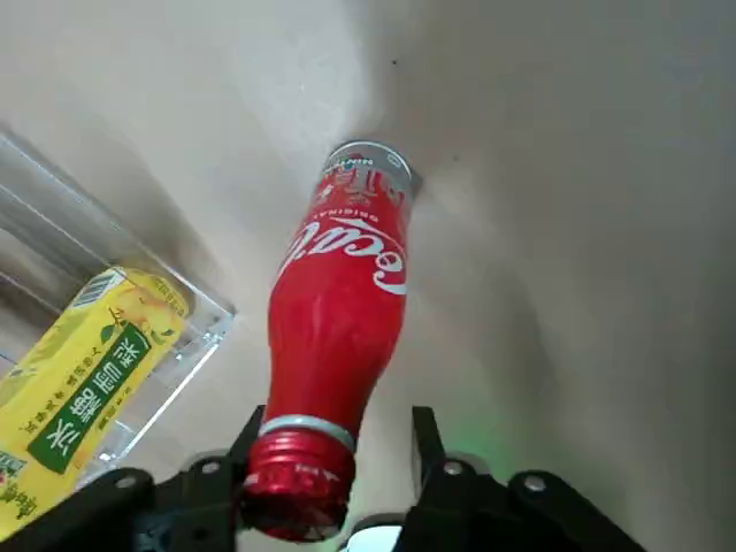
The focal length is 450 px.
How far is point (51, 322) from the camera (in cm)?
37.3
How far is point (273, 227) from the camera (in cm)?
28.2
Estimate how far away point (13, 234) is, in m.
0.32
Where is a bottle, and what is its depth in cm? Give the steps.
Pixel: (338, 296)
Edges: (268, 322), (389, 358)
Size in pixels = √((389 − 268)² + (358 − 322)²) = 126 px
True size ≈ 4.2 cm
Distance from the camera = focal length × true size ÷ size in pixels = 450 × 4.2 ÷ 126 = 15.0 cm
